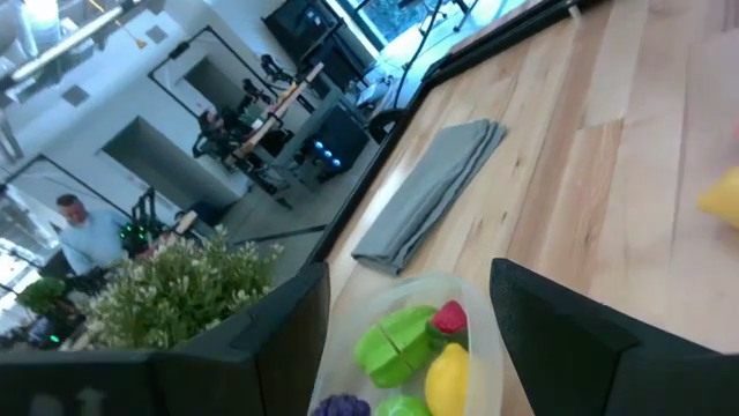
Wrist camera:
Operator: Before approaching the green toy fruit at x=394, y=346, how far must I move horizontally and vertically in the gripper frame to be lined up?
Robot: right: 0.6 cm, then down: 14.2 cm
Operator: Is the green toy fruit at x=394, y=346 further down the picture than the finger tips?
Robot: yes
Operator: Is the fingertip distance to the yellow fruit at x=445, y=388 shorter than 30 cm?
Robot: yes
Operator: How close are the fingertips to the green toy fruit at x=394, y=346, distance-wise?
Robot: 19.9 cm
